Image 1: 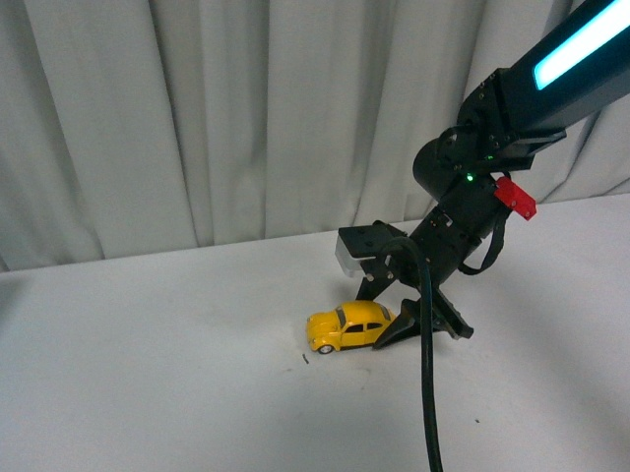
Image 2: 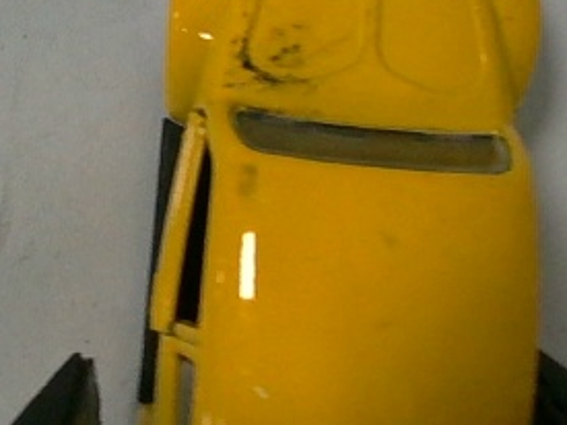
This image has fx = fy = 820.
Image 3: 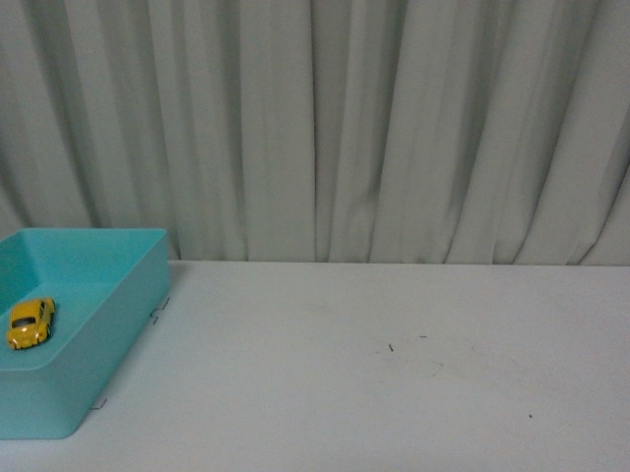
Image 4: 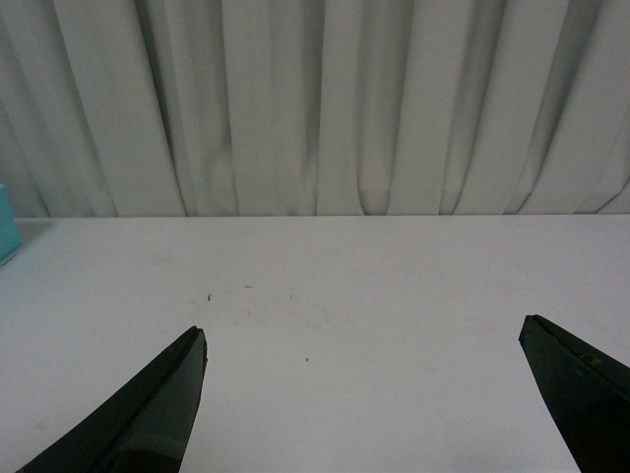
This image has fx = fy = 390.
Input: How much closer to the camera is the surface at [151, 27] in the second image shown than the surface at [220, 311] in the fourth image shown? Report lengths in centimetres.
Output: 37.1cm
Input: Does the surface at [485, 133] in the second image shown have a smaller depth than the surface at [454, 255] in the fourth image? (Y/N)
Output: Y
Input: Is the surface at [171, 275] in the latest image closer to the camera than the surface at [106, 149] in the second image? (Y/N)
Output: N
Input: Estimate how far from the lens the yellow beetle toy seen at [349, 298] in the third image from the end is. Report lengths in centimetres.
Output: 8.0cm
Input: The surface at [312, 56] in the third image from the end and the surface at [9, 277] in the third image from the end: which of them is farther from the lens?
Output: the surface at [9, 277] in the third image from the end
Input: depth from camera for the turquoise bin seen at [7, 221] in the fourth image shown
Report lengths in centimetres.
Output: 59.2cm
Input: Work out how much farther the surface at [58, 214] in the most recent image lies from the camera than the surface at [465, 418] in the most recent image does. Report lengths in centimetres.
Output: 30.7cm
